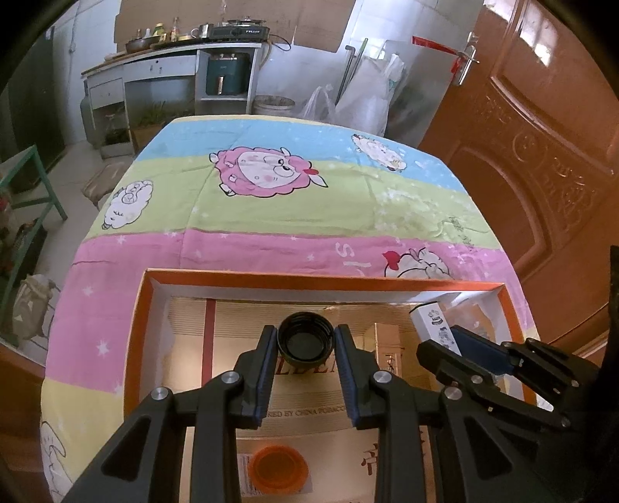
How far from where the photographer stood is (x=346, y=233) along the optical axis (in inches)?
8.19

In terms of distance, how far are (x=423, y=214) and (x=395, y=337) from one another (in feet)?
0.61

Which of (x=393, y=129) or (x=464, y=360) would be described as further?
(x=393, y=129)

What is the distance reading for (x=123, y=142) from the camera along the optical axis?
1.11 m

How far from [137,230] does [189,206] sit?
2.07 inches

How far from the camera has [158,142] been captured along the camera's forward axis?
24.8 centimetres

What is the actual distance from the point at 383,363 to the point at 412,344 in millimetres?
45

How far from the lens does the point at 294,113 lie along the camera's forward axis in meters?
1.27

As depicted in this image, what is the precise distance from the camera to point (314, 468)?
0.327 feet

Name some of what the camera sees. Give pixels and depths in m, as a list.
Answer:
- orange-rimmed box [325, 280]: 0.139 m
- cartoon sheep cloth [271, 217]: 0.201 m
- black bottle cap [305, 341]: 0.125 m
- orange cap [277, 469]: 0.091 m

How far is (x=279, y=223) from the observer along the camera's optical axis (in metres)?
0.20

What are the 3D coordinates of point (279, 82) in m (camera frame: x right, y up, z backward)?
(-0.200, 1.339, -1.294)

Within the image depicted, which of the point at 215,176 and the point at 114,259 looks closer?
the point at 114,259

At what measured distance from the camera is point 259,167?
24.1 centimetres

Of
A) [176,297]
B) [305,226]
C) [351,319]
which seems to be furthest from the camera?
[305,226]

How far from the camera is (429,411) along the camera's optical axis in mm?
61

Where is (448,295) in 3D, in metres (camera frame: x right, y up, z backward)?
(0.118, -0.020, -0.174)

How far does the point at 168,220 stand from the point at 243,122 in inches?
9.16
